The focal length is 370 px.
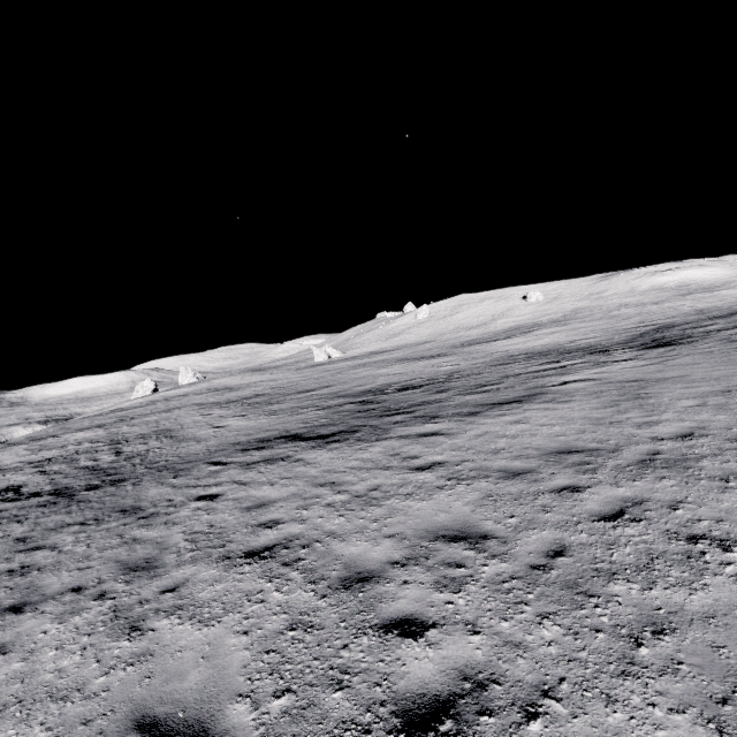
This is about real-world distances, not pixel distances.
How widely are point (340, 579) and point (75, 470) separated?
1665 centimetres

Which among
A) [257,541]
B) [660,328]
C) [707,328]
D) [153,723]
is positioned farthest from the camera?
[660,328]

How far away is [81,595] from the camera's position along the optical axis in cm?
614

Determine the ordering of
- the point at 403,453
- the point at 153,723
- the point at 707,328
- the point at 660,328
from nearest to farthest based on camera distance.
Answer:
the point at 153,723
the point at 403,453
the point at 707,328
the point at 660,328

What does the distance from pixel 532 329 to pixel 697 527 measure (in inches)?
1838

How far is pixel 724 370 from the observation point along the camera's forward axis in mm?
12828

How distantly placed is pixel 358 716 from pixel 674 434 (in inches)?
339

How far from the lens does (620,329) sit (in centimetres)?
3272

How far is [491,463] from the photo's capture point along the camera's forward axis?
8531 mm

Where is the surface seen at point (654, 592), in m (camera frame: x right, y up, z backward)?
(3.16, -2.47, -4.07)

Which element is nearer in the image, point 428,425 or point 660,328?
point 428,425

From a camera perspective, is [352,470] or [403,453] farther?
[403,453]

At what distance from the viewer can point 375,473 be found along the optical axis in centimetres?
926

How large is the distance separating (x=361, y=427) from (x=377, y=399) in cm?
634

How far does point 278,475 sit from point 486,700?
8200mm

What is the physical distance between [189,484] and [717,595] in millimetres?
11833

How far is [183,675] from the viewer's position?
413cm

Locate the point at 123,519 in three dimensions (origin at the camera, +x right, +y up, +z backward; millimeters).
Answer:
(-6158, -3811, -9273)

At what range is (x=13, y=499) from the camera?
1314 centimetres

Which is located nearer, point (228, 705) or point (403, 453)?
point (228, 705)

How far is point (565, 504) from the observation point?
20.3 feet

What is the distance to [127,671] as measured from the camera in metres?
4.33

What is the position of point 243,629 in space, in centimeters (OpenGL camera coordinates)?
(-159, -331, -468)
